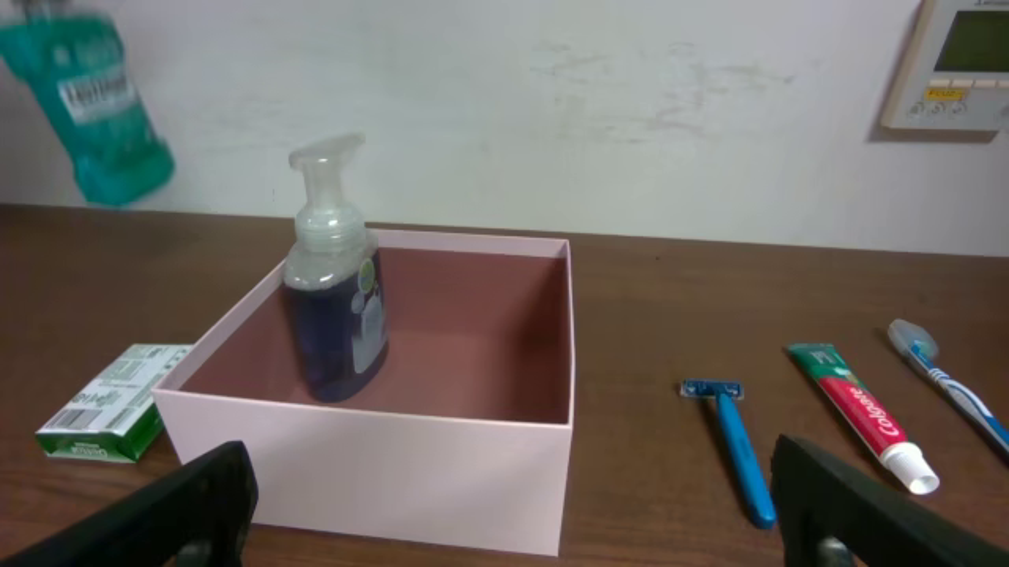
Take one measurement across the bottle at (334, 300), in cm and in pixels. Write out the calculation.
Real size ≈ 17.3 cm
Endpoints: (317, 144), (346, 399)
Size in pixels = sqrt((346 - 317)^2 + (399 - 144)^2) = 257 px
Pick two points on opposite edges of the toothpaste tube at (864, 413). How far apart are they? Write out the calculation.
Real size ≈ 13.9 cm
Endpoints: (805, 343), (930, 491)
Size in pixels = sqrt((930 - 805)^2 + (491 - 343)^2) = 194 px
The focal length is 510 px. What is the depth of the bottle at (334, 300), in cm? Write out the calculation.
Distance = focal length * real size / size in pixels = 510 * 17.3 / 257 = 34.3 cm
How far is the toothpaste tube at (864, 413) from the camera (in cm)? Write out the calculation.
Distance = focal length * real size / size in pixels = 510 * 13.9 / 194 = 36.5 cm
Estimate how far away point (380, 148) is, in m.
0.605
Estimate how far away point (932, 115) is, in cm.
51.0
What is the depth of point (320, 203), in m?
0.310
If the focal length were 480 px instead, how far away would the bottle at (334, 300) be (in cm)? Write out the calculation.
Distance = focal length * real size / size in pixels = 480 * 17.3 / 257 = 32.3 cm
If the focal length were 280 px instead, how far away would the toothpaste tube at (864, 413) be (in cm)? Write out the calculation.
Distance = focal length * real size / size in pixels = 280 * 13.9 / 194 = 20.1 cm
